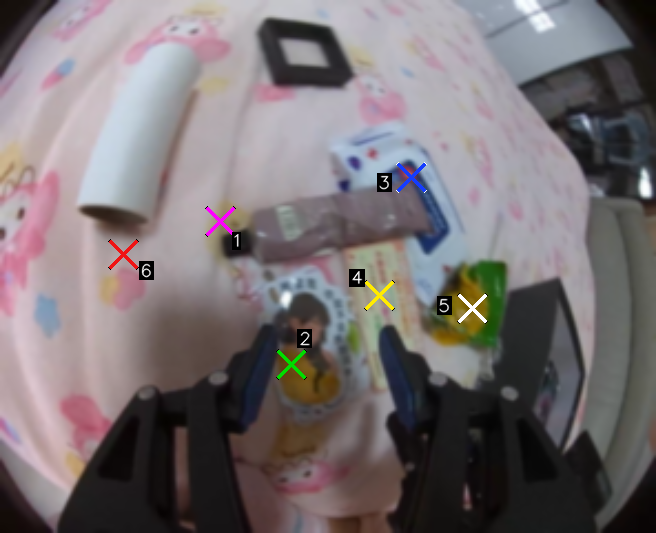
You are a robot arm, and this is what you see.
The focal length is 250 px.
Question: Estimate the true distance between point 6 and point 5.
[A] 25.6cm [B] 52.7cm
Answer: A

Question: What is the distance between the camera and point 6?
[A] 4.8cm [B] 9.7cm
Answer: B

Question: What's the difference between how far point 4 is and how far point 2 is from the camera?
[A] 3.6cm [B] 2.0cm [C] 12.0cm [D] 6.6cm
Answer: A

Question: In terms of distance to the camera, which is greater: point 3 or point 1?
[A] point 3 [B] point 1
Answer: A

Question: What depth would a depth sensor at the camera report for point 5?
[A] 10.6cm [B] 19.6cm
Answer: B

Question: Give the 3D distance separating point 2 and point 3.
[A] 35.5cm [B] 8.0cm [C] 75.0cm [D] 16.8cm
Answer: D

